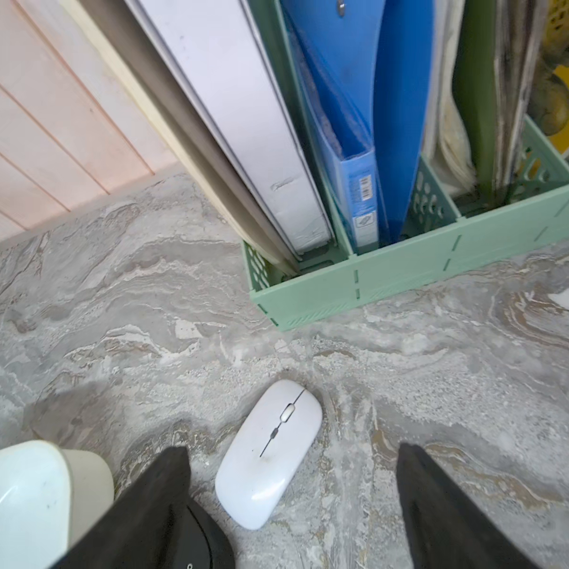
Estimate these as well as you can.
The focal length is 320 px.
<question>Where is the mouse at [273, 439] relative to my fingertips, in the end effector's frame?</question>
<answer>Left: 0.8 inches / down: 5.5 inches / forward: 4.7 inches</answer>
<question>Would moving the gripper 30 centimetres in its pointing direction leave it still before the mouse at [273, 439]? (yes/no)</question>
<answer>No</answer>
